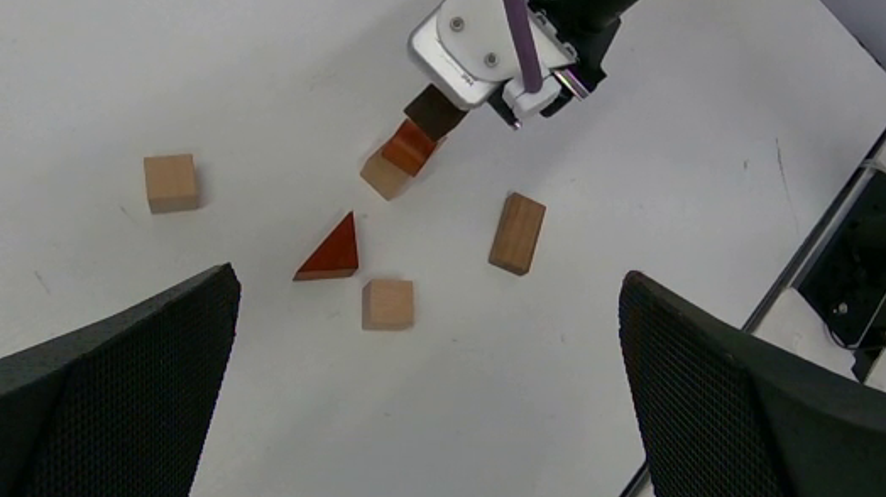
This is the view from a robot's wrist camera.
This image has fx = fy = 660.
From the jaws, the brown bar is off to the right as seen in the photo.
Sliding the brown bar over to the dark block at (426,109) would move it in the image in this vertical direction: up.
